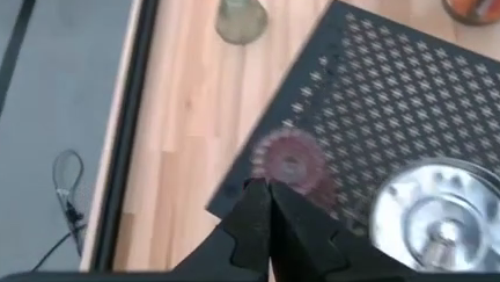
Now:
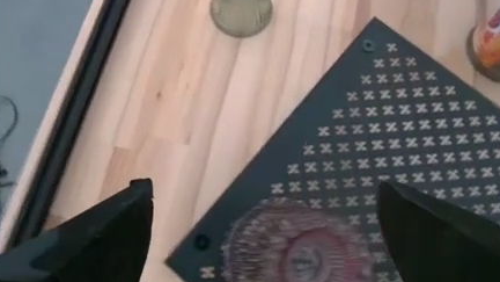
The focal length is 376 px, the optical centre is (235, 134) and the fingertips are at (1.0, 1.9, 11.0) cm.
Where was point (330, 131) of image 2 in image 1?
[311, 90]
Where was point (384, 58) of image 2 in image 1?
[347, 27]
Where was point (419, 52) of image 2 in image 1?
[378, 17]
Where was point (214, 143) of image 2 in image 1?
[239, 132]
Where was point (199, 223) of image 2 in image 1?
[226, 177]
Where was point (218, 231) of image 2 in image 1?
[240, 179]
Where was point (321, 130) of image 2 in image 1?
[303, 90]
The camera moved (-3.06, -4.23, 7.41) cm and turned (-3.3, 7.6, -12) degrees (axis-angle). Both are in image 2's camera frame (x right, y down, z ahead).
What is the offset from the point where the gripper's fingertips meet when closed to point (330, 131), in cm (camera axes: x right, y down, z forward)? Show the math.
Match in image 1: (311, 90)
Lens distortion: small
Corrected for the turn = (311, 90) rotated by (3.3, -7.6, 12) degrees = (270, 81)
Shift in x = 270 - 330 = -60 px
Pixels from centre = 270 - 235 = 35 px
Depth = (focal length * move right - pixels from centre * move ahead) / shift = (376 * (-3.06) - 35 * 7.41) / (-60) = (-1150.56 - 259.35) / (-60) = -1409.91 / (-60) = 23.5 cm
Right of the camera = (x - centre x) * depth / focal length = (330 - 235) * 23.5 / 376 = 5.9 cm
Down from the camera = (y - centre y) * depth / focal length = (131 - 134) * 23.5 / 376 = -0.2 cm
Offset = (right, down, depth) - fingertips = (5.9, -0.2, 23.5) - (1.0, 1.9, 11.0) = (4.9, -2.1, 12.5) cm
Is that point where the fingertips would close? no
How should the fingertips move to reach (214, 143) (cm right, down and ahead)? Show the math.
Match in image 1: (239, 132)
Lens distortion: small
Corrected for the turn = (239, 132) rotated by (3.3, -7.6, 12) degrees = (192, 106)
Shift in y = 106 - 143 = -37 px
Pixels from centre = 106 - 134 = -28 px
Depth = (focal length * move down - pixels from centre * move ahead) / shift = (376 * (-4.23) - (-28) * 7.41) / (-37) = (-1590.48 - (-207.48)) / (-37) = -1383 / (-37) = 37.4 cm
Right of the camera = (x - centre x) * depth / focal length = (214 - 235) * 37.4 / 376 = -2.1 cm
Down from the camera = (y - centre y) * depth / focal length = (143 - 134) * 37.4 / 376 = 0.9 cm
Offset = (right, down, depth) - fingertips = (-2.1, 0.9, 37.4) - (1.0, 1.9, 11.0) = (-3.1, -1.0, 26.4) cm
Is that point where the fingertips would close? no
